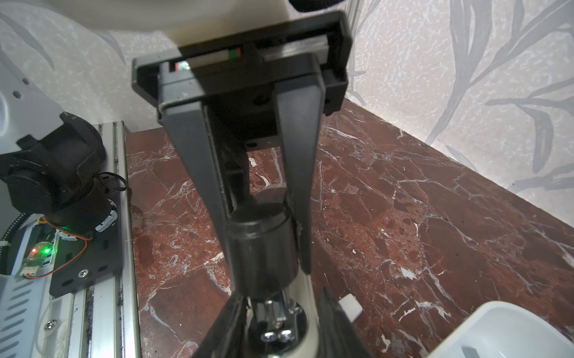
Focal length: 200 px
[request] distance camera the surface at [405, 296]
a. 0.27 m
b. 0.14 m
c. 0.07 m
[reply] a.
[request] Tell me the distance from the camera to the surface at [283, 252].
a. 0.04 m
b. 0.07 m
[reply] b.
[request] Find out if the surface at [218, 330] is farther than 0.04 m from the camera
a. No
b. Yes
[reply] b.
[request] In terms of distance to the camera, which is greater: the surface at [285, 270] or the surface at [80, 78]?
a. the surface at [285, 270]
b. the surface at [80, 78]
[reply] b.
[request] Tell me by how much the surface at [478, 61] is farther from the camera than the surface at [402, 250].
a. 0.07 m
b. 0.14 m
c. 0.04 m
d. 0.02 m
[reply] b.
